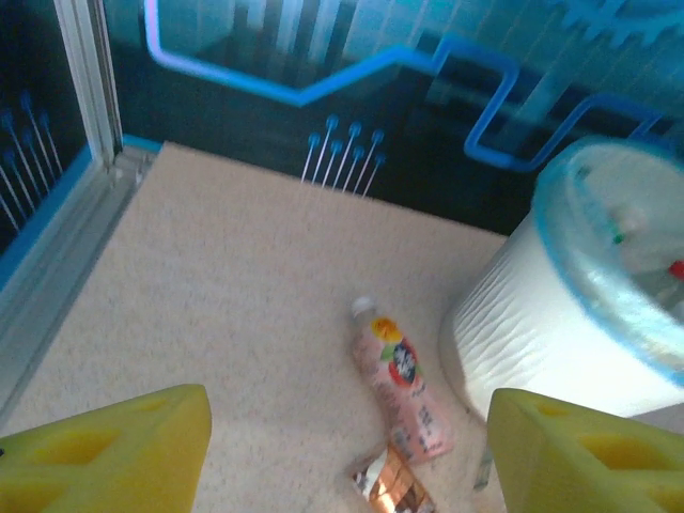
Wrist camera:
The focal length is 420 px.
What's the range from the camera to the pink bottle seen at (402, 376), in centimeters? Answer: about 48.7 cm
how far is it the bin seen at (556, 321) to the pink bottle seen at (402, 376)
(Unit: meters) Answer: about 0.185 m
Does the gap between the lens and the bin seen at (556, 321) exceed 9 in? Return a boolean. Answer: true
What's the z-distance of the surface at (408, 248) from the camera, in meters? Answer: about 0.696 m
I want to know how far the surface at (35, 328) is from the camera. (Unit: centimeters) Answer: about 47.6 cm
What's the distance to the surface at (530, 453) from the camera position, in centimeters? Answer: about 7.3 cm
